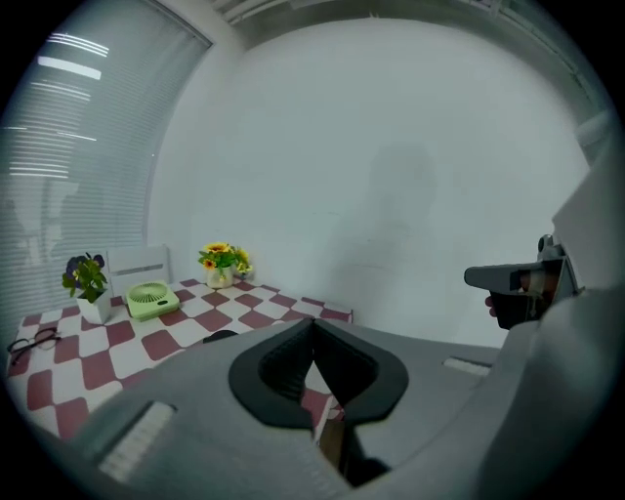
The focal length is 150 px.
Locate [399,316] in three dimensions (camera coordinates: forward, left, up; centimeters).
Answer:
(42.5, -29.3, -22.8)

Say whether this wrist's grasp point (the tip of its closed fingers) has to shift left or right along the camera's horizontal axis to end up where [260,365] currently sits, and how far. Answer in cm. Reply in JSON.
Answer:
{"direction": "left", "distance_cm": 2.9}

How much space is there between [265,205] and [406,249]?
1.740 ft

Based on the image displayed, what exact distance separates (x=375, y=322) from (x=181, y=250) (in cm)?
108.7

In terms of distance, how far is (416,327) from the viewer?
0.406 meters

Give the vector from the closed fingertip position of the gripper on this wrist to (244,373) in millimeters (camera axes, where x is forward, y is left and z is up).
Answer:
(-69, 33, 8)

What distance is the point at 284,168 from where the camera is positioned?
1.706 feet

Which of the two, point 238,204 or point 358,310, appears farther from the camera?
point 238,204

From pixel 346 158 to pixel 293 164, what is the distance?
195 mm

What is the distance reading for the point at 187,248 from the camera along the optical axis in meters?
0.764

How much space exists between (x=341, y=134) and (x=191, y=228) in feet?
3.049

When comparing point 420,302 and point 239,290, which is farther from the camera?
point 239,290

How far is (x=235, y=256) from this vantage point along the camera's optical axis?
0.512 meters

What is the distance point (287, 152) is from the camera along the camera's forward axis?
0.513 metres

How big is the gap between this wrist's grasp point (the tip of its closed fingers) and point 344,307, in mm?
402

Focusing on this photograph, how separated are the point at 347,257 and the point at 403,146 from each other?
0.423 m

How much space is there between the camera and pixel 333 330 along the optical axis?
0.079 metres

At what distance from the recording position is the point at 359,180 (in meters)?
0.442

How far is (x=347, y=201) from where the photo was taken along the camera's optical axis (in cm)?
46.1

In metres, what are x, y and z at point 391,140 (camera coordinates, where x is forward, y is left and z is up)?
(0.397, -0.266, 0.368)

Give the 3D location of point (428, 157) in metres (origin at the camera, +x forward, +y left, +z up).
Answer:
(0.364, -0.381, 0.300)

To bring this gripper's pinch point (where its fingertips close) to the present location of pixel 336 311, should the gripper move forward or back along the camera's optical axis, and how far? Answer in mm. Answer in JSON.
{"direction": "forward", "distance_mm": 329}

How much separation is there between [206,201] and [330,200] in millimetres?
675

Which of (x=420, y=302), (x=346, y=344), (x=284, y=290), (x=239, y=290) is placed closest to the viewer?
(x=346, y=344)

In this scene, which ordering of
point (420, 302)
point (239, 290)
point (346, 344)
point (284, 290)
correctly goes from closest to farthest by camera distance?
point (346, 344), point (420, 302), point (239, 290), point (284, 290)

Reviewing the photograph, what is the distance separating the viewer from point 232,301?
0.406m

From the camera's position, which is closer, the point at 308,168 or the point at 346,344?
the point at 346,344
